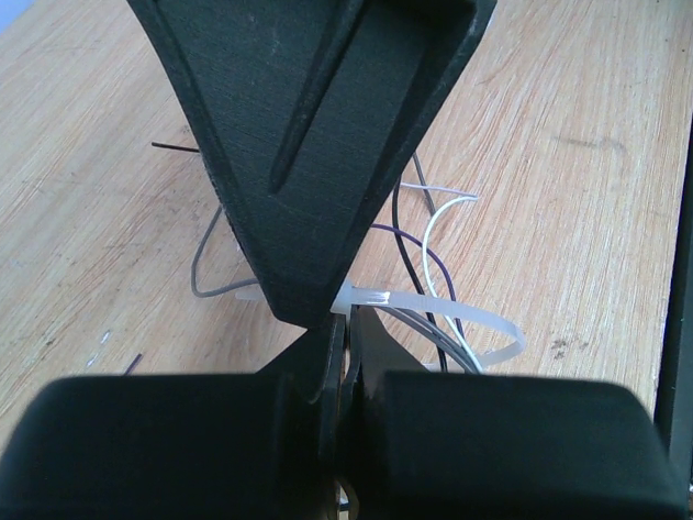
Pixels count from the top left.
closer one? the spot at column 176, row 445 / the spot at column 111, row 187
the spot at column 176, row 445

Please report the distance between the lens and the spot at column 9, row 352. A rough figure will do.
28 centimetres

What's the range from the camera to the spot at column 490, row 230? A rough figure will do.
26 centimetres

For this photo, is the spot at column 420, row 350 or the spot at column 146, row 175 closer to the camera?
the spot at column 420, row 350

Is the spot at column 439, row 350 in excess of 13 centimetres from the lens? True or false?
true

